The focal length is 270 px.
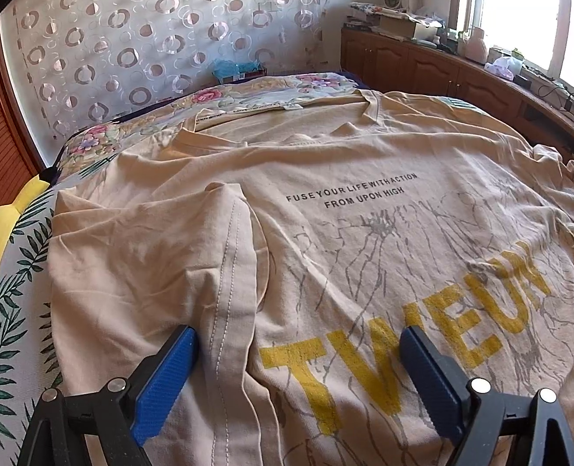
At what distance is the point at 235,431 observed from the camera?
2.94 inches

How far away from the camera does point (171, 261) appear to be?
122 mm

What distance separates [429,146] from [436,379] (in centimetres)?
20.8

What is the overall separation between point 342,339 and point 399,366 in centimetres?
2.8

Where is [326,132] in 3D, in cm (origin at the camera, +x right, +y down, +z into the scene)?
(3.4, -9.1, 23.0)

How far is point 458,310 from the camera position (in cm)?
11.2

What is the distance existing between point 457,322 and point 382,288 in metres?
0.043

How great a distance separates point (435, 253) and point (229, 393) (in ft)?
0.418

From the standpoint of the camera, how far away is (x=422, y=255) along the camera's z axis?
0.448 ft

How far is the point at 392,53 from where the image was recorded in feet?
4.360

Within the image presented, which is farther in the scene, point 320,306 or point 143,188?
point 143,188

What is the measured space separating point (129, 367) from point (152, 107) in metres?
1.340

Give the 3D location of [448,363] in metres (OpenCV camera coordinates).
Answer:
(0.055, 0.043, 0.072)

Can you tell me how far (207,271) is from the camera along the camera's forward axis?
114mm

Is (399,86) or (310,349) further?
(399,86)

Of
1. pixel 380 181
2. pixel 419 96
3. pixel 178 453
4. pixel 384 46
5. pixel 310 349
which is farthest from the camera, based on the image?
pixel 384 46

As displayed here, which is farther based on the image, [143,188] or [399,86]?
[399,86]

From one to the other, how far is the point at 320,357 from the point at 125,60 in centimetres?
195.3

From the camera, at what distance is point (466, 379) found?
0.063 m

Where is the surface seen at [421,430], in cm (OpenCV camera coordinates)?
(5.2, 7.5, 7.4)

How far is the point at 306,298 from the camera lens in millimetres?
123

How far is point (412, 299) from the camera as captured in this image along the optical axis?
0.392 feet

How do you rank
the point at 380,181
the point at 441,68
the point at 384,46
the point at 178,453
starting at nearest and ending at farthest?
the point at 178,453 < the point at 380,181 < the point at 441,68 < the point at 384,46
